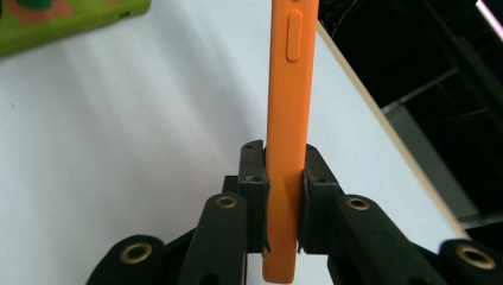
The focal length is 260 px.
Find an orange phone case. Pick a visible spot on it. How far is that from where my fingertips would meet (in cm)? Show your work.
Where the fingertips would meet: pixel (271, 162), depth ≈ 11.2 cm
Orange phone case: pixel (294, 12), depth ≈ 6.9 cm
Ahead = object depth − fingertip depth = 6.9 − 11.2 = -4.3 cm
Right of the fingertips ≈ 0.3 cm
Down from the fingertips ≈ -4.4 cm
Straight-line distance = √(ahead² + right² + down²) = √((-4.3)² + 0.3² + (-4.4)²) = 6.2 cm
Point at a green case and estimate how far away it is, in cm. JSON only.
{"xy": [95, 13], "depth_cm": 15.2}
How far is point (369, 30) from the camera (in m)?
1.345
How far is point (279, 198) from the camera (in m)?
0.083
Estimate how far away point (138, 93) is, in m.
0.157
